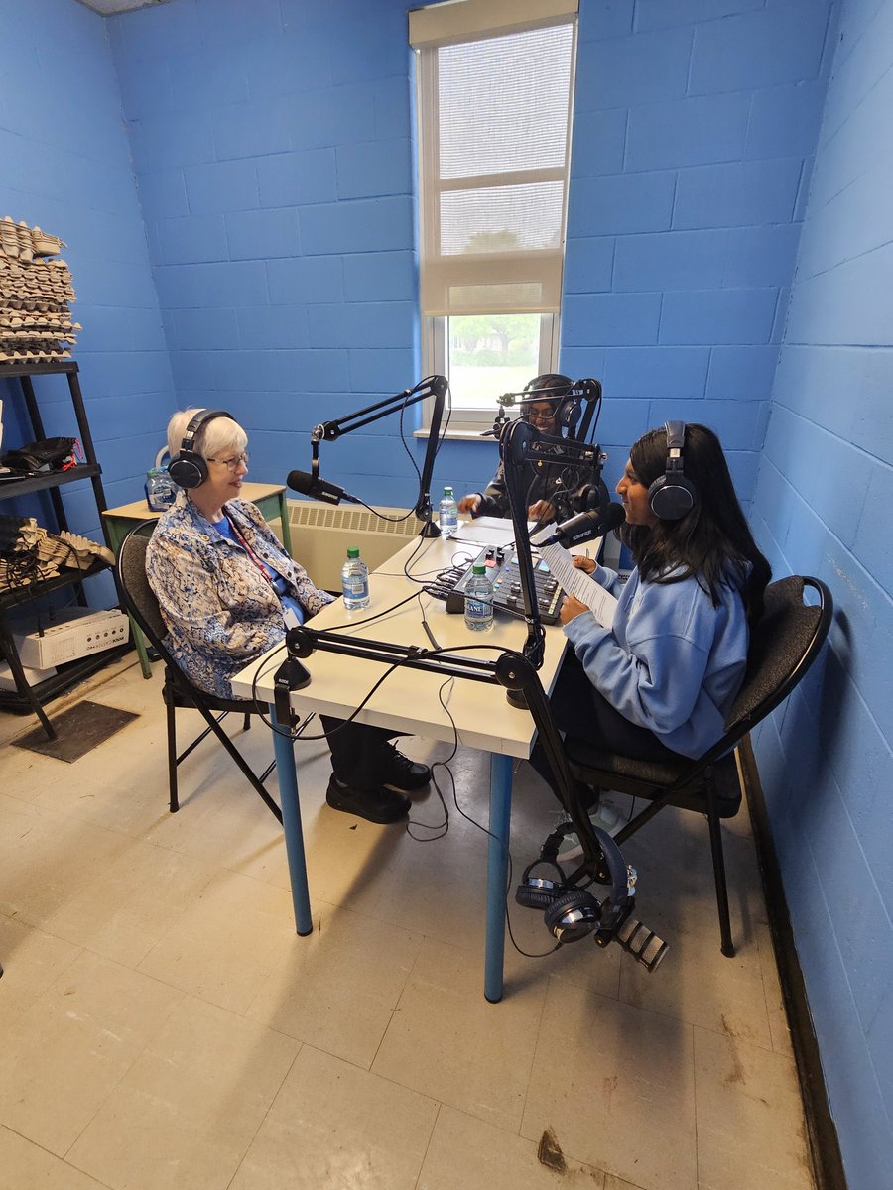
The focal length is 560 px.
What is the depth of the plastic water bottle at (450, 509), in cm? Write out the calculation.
Opposite edges: (447, 487), (449, 538)
Real size parallel to the image plane ~ 20.1 cm
Size in the image = sqrt((449 - 447)**2 + (538 - 487)**2) = 51 px
Depth = focal length * real size / size in the image = 560 * 20.1 / 51 = 220.7 cm
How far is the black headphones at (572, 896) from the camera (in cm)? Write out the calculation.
Opposite edges: (515, 895), (634, 895)
Real size parallel to the image plane ~ 24.0 cm
Size in the image = 634 - 515 = 119 px
Depth = focal length * real size / size in the image = 560 * 24.0 / 119 = 112.9 cm
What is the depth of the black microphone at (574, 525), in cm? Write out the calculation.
Opposite edges: (533, 545), (625, 513)
Real size parallel to the image plane ~ 17.3 cm
Size in the image = sqrt((625 - 533)**2 + (545 - 513)**2) = 97 px
Depth = focal length * real size / size in the image = 560 * 17.3 / 97 = 99.9 cm
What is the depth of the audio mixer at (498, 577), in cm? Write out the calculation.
Opposite edges: (434, 578), (563, 593)
Real size parallel to the image plane ~ 34.5 cm
Size in the image = sqrt((563 - 434)**2 + (593 - 578)**2) = 130 px
Depth = focal length * real size / size in the image = 560 * 34.5 / 130 = 148.6 cm
